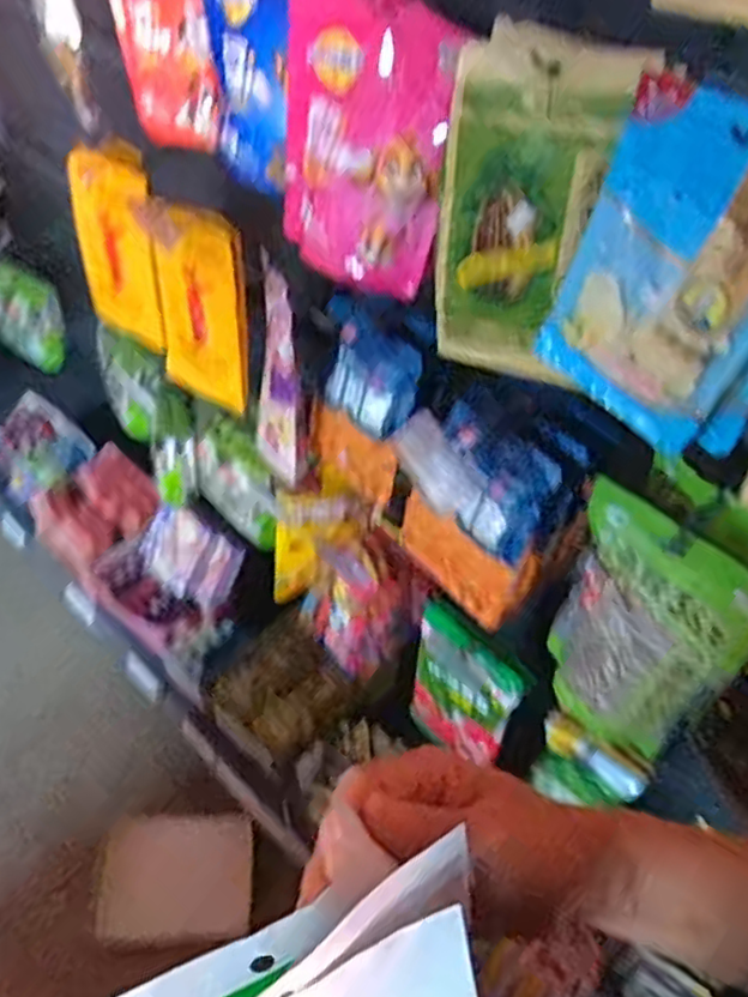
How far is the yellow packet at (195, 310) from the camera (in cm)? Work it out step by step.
Endpoints: (195, 208), (214, 404)
Actual span ~ 25.7 cm
Span in the image = sqrt((214 - 195)**2 + (404 - 208)**2) = 197 px
Focal length ~ 800 px
Distance from the camera = focal length * actual span / span in the image = 800 * 25.7 / 197 = 104.4 cm
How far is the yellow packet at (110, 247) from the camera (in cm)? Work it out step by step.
Endpoints: (115, 141), (138, 342)
Actual span ~ 27.9 cm
Span in the image = sqrt((138 - 115)**2 + (342 - 141)**2) = 202 px
Distance from the camera = focal length * actual span / span in the image = 800 * 27.9 / 202 = 110.5 cm
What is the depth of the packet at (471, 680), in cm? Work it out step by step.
Endpoints: (484, 633), (432, 740)
Actual span ~ 14.6 cm
Span in the image = sqrt((484 - 432)**2 + (740 - 633)**2) = 119 px
Distance from the camera = focal length * actual span / span in the image = 800 * 14.6 / 119 = 98.2 cm
